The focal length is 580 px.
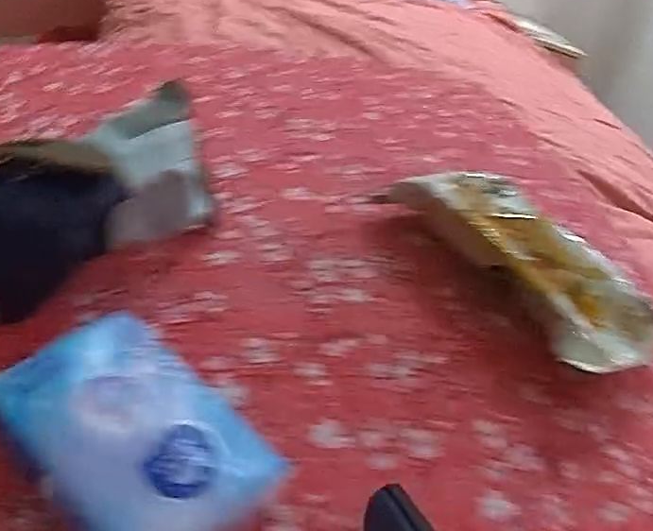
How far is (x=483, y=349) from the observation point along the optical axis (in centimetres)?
22.7

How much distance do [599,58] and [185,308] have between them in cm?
320.8

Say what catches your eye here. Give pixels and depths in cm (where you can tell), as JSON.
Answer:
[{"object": "blue tissue pack", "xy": [136, 453], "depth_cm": 12.8}, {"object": "yellow snack bag", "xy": [538, 260]}]

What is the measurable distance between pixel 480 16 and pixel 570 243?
6.501ft

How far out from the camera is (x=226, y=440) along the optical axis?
0.459 feet

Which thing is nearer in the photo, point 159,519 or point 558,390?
point 159,519

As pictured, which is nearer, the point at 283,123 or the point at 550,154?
the point at 283,123

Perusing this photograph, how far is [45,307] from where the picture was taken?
183mm

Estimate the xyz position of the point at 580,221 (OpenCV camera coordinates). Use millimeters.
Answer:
(162, -31, 341)

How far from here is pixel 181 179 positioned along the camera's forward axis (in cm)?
20.7

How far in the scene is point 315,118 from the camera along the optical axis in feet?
1.139

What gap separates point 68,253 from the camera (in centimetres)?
17.5

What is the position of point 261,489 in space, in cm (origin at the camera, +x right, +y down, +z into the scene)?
(-1.5, 5.5, 13.6)

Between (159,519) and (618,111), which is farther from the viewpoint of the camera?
(618,111)

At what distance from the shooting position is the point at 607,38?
268.2 cm

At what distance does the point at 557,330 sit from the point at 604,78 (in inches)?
126.79

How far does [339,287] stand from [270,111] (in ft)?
0.497

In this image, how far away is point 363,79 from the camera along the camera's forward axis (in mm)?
421
